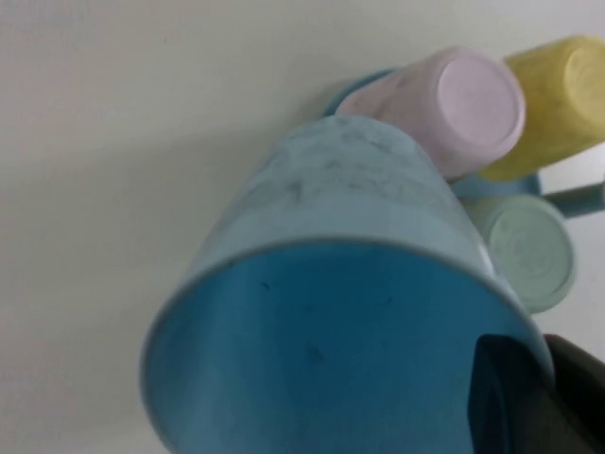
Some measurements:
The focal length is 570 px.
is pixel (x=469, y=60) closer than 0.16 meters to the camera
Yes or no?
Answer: no
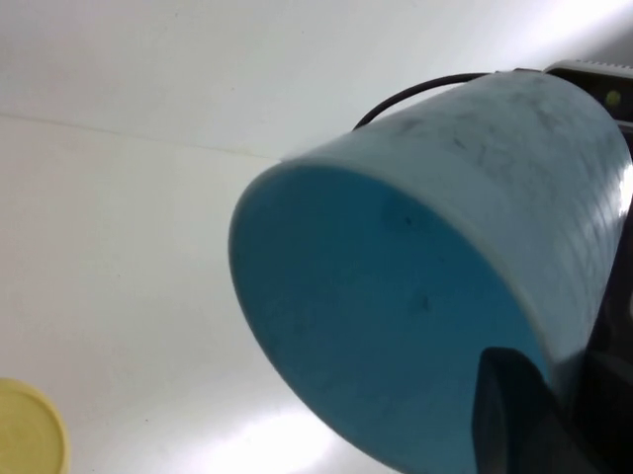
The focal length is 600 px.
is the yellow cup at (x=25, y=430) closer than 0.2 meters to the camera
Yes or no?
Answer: no
